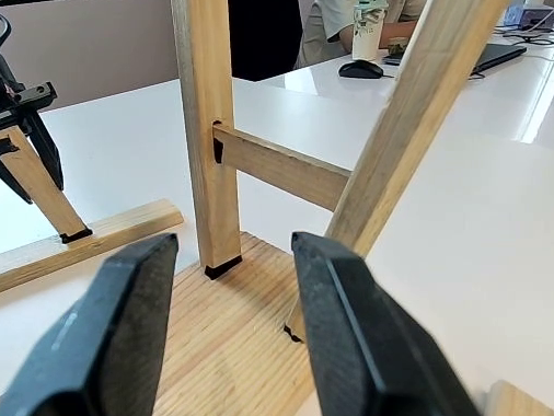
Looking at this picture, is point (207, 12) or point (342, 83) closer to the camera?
point (207, 12)

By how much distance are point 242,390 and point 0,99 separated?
0.296 metres

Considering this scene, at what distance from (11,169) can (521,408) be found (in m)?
0.387

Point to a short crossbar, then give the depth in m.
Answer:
(35, 187), 0.275 m

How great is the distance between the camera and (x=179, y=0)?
0.642 feet

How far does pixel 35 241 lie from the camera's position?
0.316 m

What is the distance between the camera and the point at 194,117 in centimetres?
22.2

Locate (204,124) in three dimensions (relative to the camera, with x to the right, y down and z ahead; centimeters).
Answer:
(-4.9, -5.7, 22.4)

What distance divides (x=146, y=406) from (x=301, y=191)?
15.0 cm

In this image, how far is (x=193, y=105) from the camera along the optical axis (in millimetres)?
219

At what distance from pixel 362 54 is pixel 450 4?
915 mm

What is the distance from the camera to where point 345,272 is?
0.072 meters

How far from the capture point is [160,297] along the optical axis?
0.080 m

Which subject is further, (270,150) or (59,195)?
(59,195)

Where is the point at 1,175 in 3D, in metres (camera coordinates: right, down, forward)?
(-0.232, -0.027, 0.263)

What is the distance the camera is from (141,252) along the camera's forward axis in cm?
7.7

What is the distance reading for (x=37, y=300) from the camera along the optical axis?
27.5cm

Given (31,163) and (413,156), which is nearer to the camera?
(413,156)
